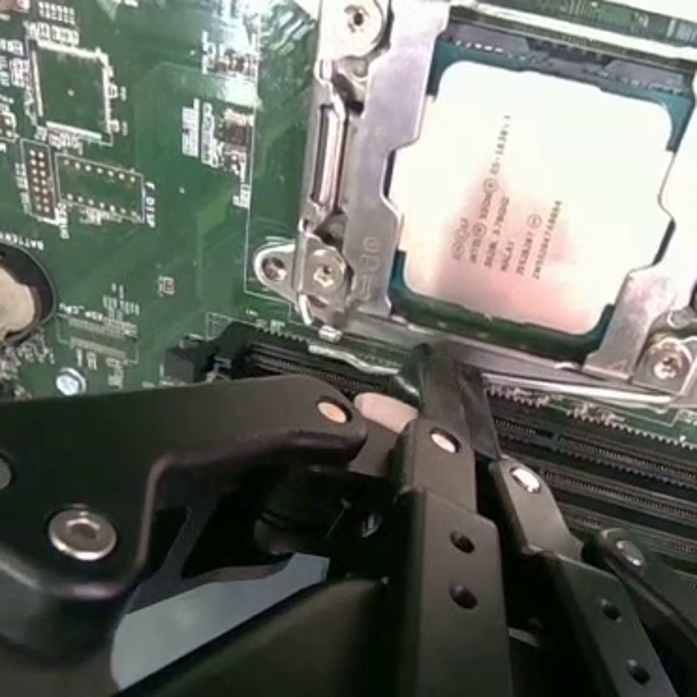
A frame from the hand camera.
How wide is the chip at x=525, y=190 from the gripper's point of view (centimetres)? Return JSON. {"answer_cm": 4.9}
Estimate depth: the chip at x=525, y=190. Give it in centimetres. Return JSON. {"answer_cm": 13.1}
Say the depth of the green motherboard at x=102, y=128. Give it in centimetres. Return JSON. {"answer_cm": 15.1}
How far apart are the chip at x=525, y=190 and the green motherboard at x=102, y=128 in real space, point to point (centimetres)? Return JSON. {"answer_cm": 8.7}
